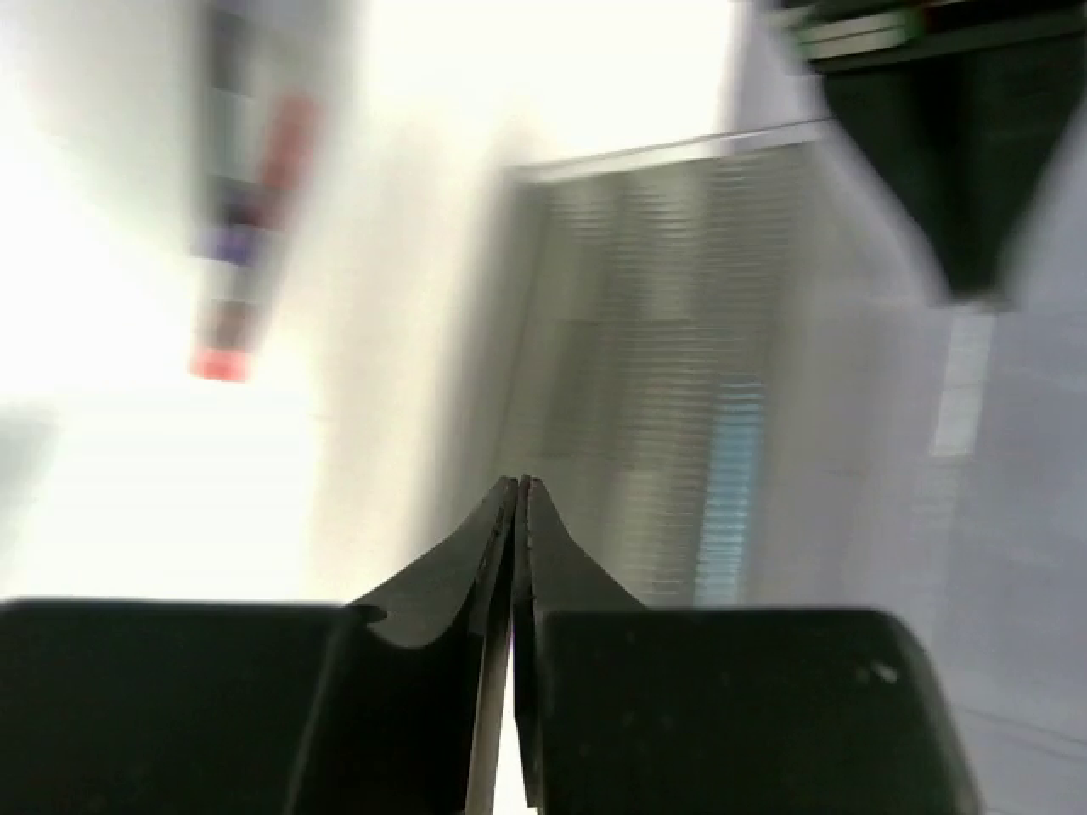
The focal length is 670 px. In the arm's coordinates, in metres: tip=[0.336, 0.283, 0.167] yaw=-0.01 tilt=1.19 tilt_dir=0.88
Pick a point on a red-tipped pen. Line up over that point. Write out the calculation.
Red-tipped pen: at (247, 223)
Spot straight below the gripper: (170, 443)
Error right in the image ≈ 0.028 m
Error up in the image ≈ 0.079 m
Image right, in the arm's axes = (cos(yaw), sin(yaw)) = (cos(-0.01), sin(-0.01)) = (1.000, -0.010)
Image up, in the arm's axes = (-sin(yaw), cos(yaw)) = (0.010, 1.000)
Move = error right * image right + error up * image up = 0.028 * (1.000, -0.010) + 0.079 * (0.010, 1.000) = (0.029, 0.079) m
Goal = tip + move = (0.336, 0.283) + (0.029, 0.079) = (0.365, 0.362) m
Distance to move = sqrt(0.029^2 + 0.079^2) = 0.084 m
Lined up already (within 0.02 m)? 0.084 >= 0.02, so no
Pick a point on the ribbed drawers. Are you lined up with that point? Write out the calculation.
Ribbed drawers: at (646, 340)
Spot straight below the gripper: (170, 443)
Error right in the image ≈ 0.165 m
Error up in the image ≈ 0.040 m
Image right, in the arm's axes = (cos(yaw), sin(yaw)) = (cos(-0.01), sin(-0.01)) = (1.000, -0.010)
Image up, in the arm's axes = (-sin(yaw), cos(yaw)) = (0.010, 1.000)
Move = error right * image right + error up * image up = 0.165 * (1.000, -0.010) + 0.040 * (0.010, 1.000) = (0.165, 0.038) m
Goal = tip + move = (0.336, 0.283) + (0.165, 0.038) = (0.501, 0.321) m
Distance to move = sqrt(0.165^2 + 0.038^2) = 0.169 m
Lined up (within 0.02 m)? 0.169 >= 0.02, so no
